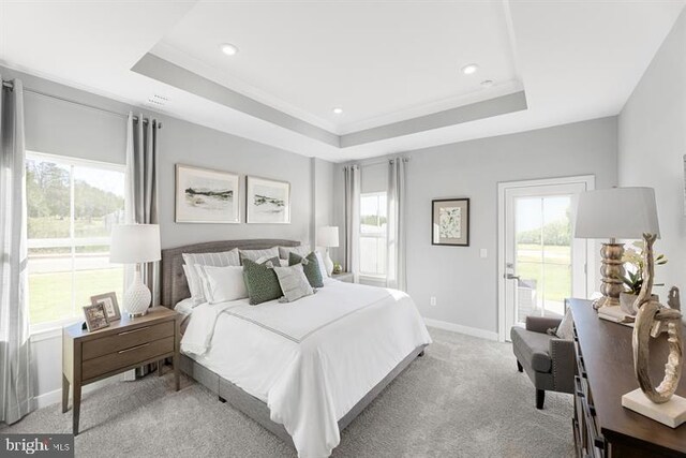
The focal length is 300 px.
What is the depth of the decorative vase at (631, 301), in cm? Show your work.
Edges: (619, 298), (658, 300)
Real size ≈ 20.7 cm
Size in the image = √((658 − 619)² + (300 − 298)²) = 39 px
Depth = focal length × real size ÷ size in the image = 300 × 20.7 ÷ 39 = 159.2 cm
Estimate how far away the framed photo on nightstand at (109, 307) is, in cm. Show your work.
Edges: (104, 292), (111, 322)
Real size ≈ 24.9 cm
Size in the image = √((111 − 104)² + (322 − 292)²) = 31 px
Depth = focal length × real size ÷ size in the image = 300 × 24.9 ÷ 31 = 241.0 cm
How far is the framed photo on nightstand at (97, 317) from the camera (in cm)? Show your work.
Edges: (91, 304), (99, 330)
Real size ≈ 20.6 cm
Size in the image = √((99 − 91)² + (330 − 304)²) = 27 px
Depth = focal length × real size ÷ size in the image = 300 × 20.6 ÷ 27 = 228.9 cm
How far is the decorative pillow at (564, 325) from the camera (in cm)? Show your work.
Edges: (566, 307), (566, 340)
Real size ≈ 25.4 cm
Size in the image = 340 − 307 = 33 px
Depth = focal length × real size ÷ size in the image = 300 × 25.4 ÷ 33 = 230.9 cm
